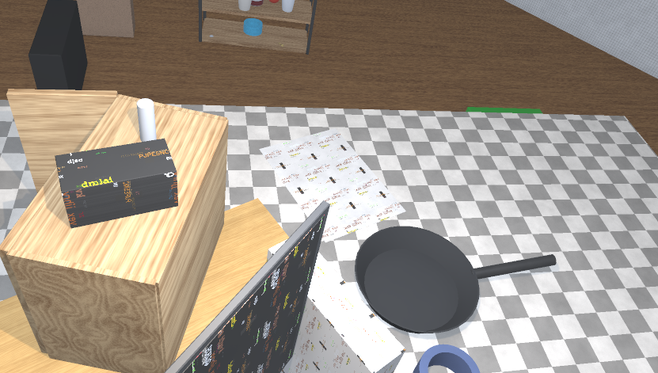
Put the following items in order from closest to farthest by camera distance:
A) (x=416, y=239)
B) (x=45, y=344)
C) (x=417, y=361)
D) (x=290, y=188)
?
(x=45, y=344) → (x=417, y=361) → (x=416, y=239) → (x=290, y=188)

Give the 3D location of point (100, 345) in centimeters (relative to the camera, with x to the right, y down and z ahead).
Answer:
(-33.4, 23.2, 80.2)

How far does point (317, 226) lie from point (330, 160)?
29.00 inches

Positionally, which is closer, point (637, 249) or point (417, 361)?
point (417, 361)

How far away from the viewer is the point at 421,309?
1027 mm

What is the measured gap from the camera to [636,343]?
1059mm

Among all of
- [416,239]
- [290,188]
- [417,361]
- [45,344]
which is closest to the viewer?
[45,344]

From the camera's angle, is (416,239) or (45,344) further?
(416,239)

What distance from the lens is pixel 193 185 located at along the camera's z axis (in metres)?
0.792

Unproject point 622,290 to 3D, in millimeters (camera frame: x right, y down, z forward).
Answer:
(615, 217, 1147)

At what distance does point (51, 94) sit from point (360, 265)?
608mm

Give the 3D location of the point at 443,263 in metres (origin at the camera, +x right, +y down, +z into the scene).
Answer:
(0.232, 0.155, 1.106)

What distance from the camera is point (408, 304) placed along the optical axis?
1.029 metres

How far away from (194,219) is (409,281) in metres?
0.462

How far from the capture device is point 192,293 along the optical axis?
2.983ft

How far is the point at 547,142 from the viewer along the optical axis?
1.467 metres

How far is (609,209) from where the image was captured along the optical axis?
4.326ft

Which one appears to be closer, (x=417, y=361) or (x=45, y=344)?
(x=45, y=344)

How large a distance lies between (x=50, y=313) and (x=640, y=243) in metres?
1.207

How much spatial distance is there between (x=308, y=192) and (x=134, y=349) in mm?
514

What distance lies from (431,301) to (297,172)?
1.349 feet

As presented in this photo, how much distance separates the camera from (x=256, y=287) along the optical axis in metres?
0.471

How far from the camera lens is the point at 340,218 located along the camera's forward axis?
1155 mm
